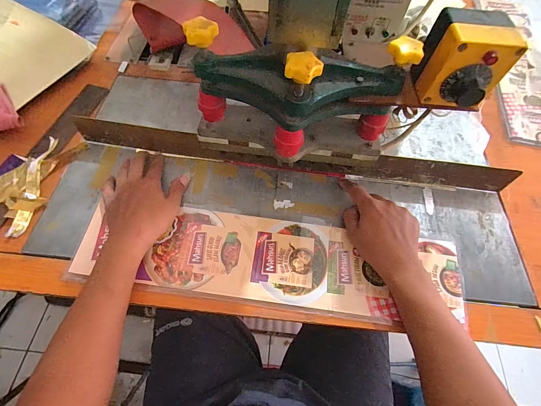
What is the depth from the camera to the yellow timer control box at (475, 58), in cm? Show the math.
Opposite edges: (423, 49), (527, 49)
Real size across the line of sight ~ 11.4 cm
Apparent size = 527 - 423 = 104 px
Focal length ~ 280 px
Depth = focal length * real size / apparent size = 280 * 11.4 / 104 = 30.7 cm
